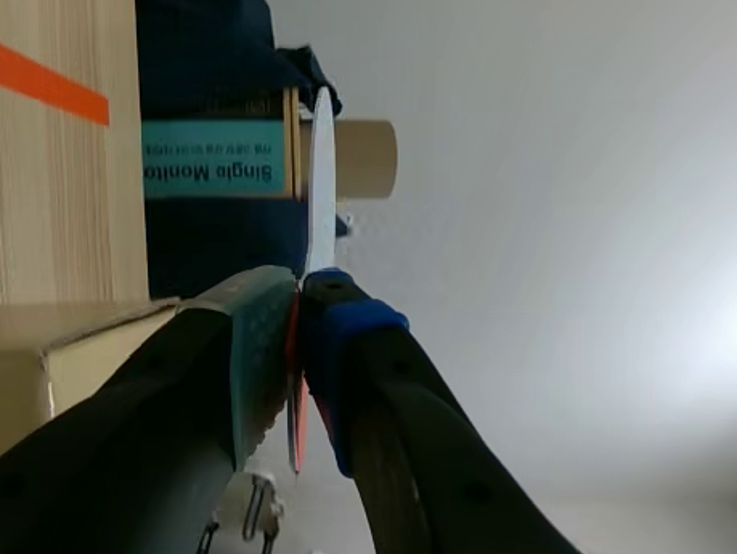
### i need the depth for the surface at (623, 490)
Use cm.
220.8 cm

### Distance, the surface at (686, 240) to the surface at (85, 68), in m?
1.163 m

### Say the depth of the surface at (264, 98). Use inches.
21.5 in

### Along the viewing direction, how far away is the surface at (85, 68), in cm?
37.7 cm

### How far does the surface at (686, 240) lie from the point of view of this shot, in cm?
122.8 cm

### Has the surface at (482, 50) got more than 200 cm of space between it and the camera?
no

